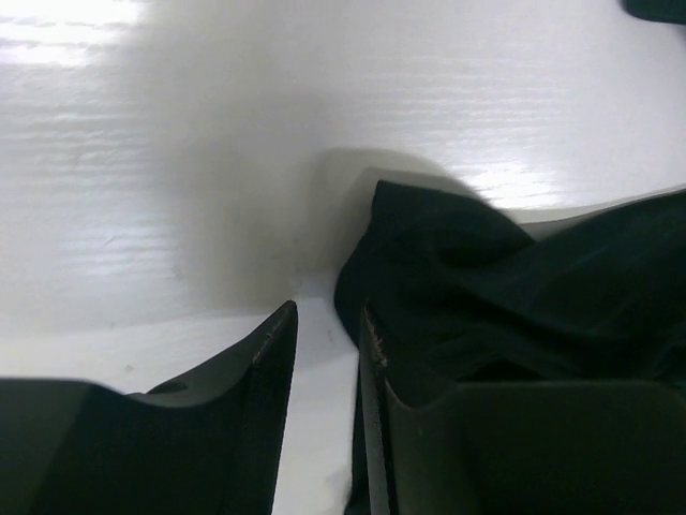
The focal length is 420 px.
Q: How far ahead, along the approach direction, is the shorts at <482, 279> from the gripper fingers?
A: It's 17 mm.
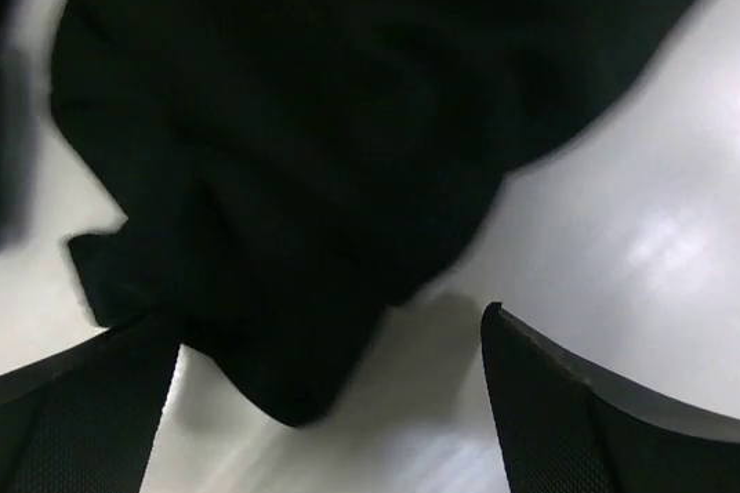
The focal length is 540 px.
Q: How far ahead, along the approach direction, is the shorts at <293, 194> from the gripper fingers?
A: It's 20 mm.
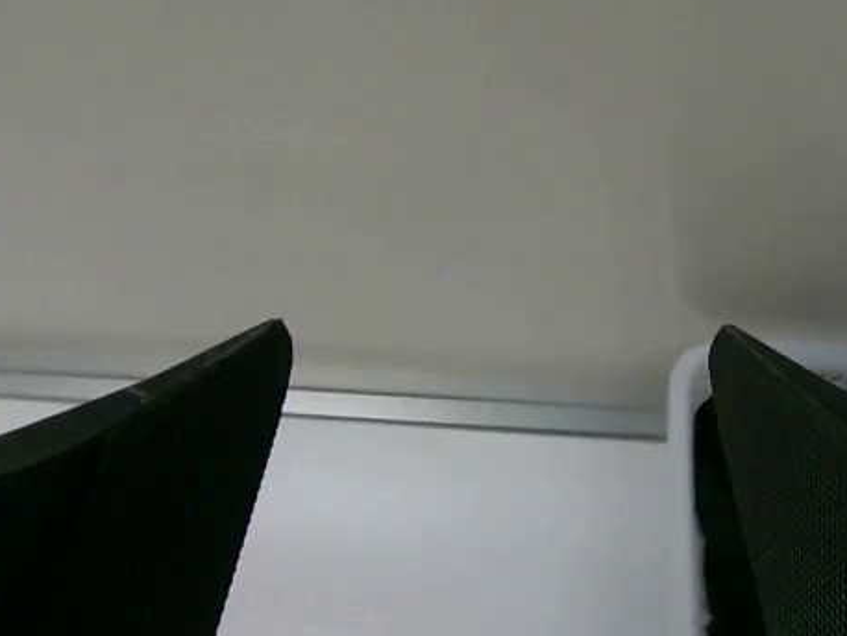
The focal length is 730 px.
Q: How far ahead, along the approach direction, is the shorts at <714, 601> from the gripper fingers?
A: It's 39 mm.
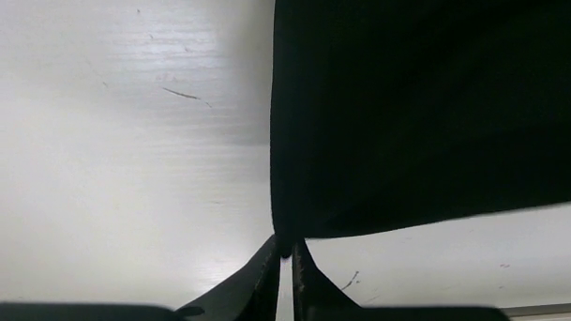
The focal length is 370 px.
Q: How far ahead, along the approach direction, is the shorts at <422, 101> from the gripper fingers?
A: It's 52 mm.
